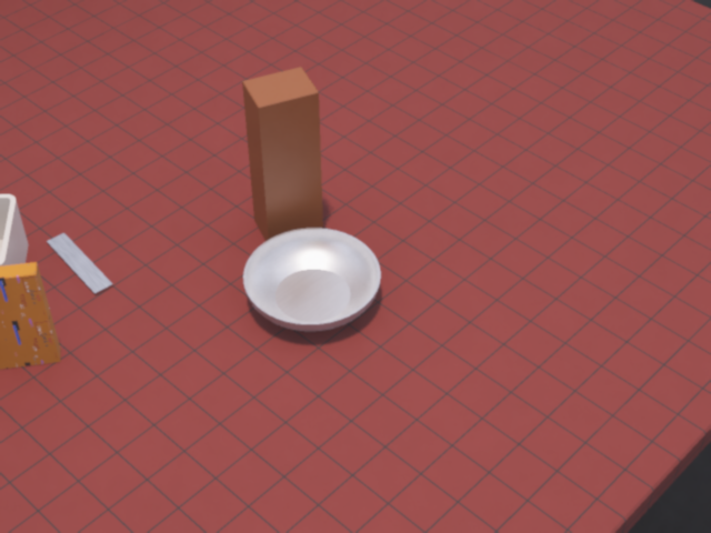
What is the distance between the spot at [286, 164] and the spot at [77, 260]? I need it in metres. 0.211 m
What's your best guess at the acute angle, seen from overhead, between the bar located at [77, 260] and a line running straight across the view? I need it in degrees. 51°
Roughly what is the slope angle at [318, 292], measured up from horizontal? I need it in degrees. 0°
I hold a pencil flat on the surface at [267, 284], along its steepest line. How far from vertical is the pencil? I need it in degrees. 62°
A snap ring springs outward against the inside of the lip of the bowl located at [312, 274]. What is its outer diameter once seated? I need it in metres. 0.112 m
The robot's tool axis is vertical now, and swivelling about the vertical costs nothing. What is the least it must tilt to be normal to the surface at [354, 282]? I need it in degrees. 26°
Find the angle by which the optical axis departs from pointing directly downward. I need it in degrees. 46°
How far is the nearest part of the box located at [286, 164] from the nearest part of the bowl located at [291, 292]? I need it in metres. 0.017 m
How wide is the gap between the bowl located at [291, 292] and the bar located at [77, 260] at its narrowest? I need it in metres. 0.121 m
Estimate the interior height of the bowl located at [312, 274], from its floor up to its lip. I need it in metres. 0.025 m
